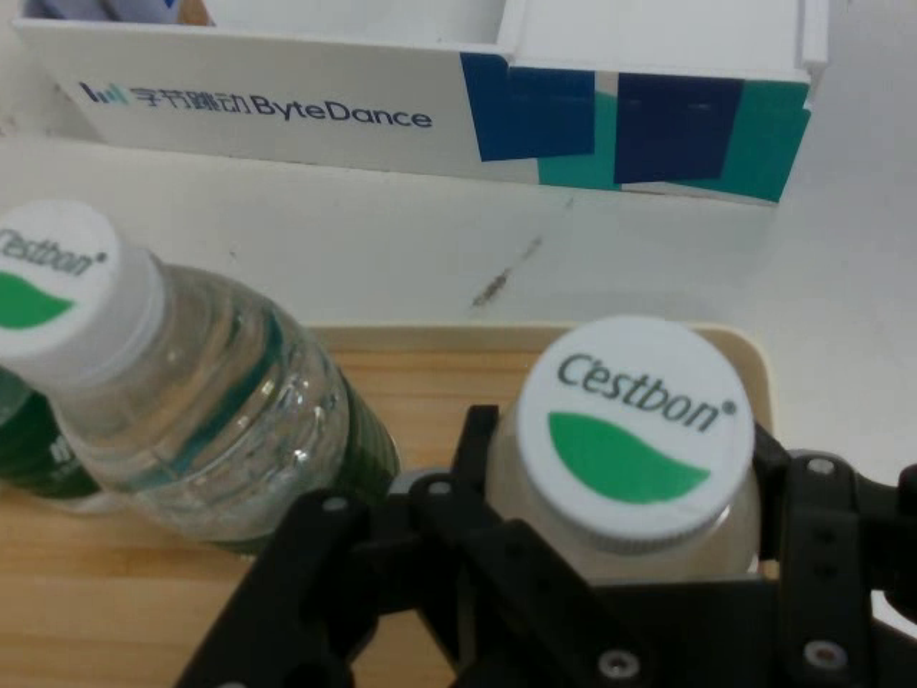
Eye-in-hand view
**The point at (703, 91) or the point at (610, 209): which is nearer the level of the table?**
the point at (610, 209)

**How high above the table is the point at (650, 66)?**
3.0 inches

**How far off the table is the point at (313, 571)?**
7.9 inches

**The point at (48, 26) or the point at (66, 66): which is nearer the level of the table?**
the point at (66, 66)

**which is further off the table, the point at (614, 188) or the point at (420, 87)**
the point at (420, 87)

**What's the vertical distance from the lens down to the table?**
12.7 inches

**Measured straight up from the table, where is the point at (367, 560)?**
7.4 inches

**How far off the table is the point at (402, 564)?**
7.2 inches

